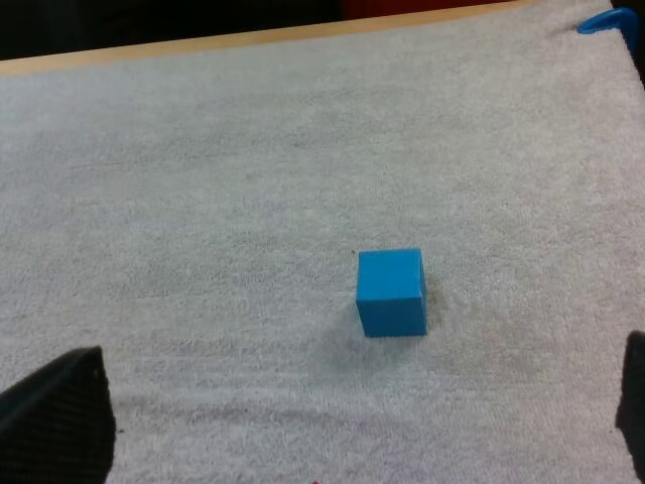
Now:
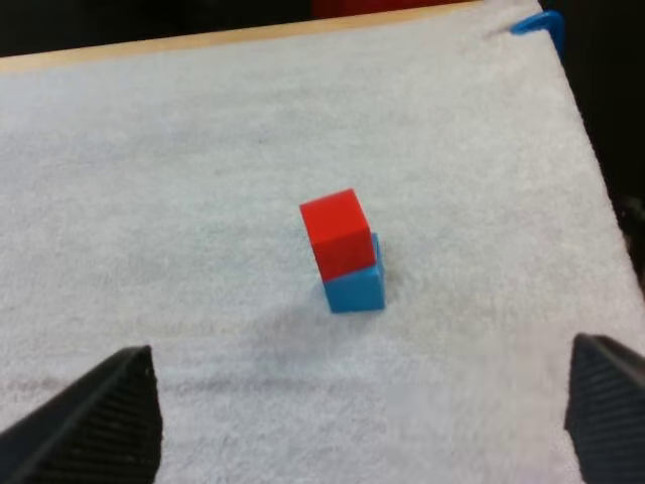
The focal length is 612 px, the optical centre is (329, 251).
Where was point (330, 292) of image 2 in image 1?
[364, 315]
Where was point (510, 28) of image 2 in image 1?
[577, 27]
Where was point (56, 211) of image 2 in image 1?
[79, 213]
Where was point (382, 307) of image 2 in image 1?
[423, 333]
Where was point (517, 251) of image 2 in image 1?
[584, 274]
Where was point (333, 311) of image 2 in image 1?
[367, 334]
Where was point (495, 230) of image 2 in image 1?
[557, 249]
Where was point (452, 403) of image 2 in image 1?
[503, 453]
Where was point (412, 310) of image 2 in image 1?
[458, 338]
